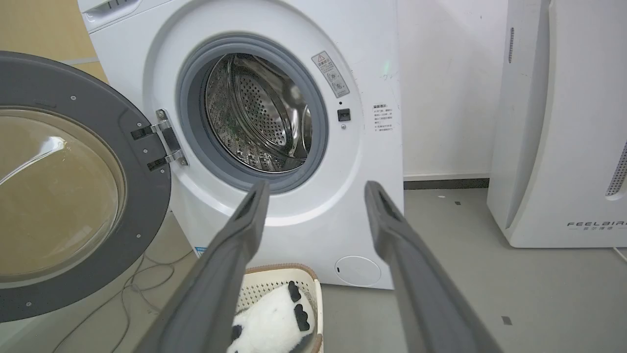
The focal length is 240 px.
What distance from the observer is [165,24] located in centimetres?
43.3

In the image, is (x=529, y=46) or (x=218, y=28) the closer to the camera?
(x=218, y=28)

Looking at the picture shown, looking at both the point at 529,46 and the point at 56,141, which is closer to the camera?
the point at 56,141

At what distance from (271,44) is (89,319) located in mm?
991

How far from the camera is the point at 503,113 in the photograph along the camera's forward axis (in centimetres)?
63.3

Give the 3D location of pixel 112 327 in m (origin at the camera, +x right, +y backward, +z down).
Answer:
(-0.598, -0.687, 0.464)

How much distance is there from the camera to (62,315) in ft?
2.473

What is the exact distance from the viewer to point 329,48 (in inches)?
15.33

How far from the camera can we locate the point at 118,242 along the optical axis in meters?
0.497

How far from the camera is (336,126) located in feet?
1.483

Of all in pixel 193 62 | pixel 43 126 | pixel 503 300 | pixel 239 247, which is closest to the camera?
pixel 239 247

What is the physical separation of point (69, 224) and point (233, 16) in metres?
0.473

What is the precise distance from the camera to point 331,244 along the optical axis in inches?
22.61

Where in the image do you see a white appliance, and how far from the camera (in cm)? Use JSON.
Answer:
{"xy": [563, 122], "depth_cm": 46.5}

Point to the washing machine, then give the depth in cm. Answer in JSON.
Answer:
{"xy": [323, 221], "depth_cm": 54.5}

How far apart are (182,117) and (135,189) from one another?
0.602 ft

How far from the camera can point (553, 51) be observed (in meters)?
0.421

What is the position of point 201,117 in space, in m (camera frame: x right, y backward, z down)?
(-0.263, -0.567, -0.131)

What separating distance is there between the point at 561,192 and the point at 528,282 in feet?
0.770
